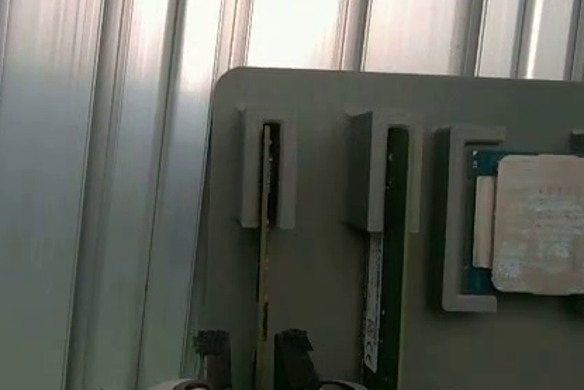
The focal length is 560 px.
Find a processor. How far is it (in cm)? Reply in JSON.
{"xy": [550, 223], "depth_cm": 17.0}
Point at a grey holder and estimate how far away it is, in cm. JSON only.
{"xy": [324, 114], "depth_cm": 18.0}
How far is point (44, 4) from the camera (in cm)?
18.5
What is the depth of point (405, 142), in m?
0.157
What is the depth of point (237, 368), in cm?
17.9
